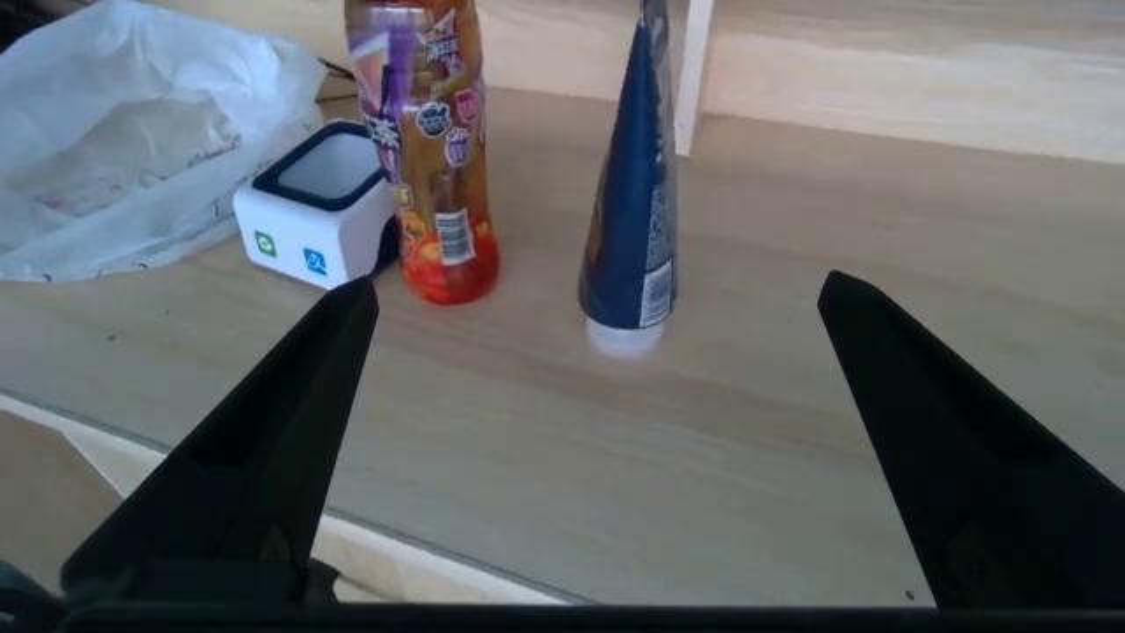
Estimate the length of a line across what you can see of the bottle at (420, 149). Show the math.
True size ≈ 5.6 cm
Opposite edges: (380, 154), (483, 143)
Apparent size = √((483 - 380)² + (154 - 143)²) = 104 px
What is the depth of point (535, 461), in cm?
29.2
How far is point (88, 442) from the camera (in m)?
0.330
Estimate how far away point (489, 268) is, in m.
0.373
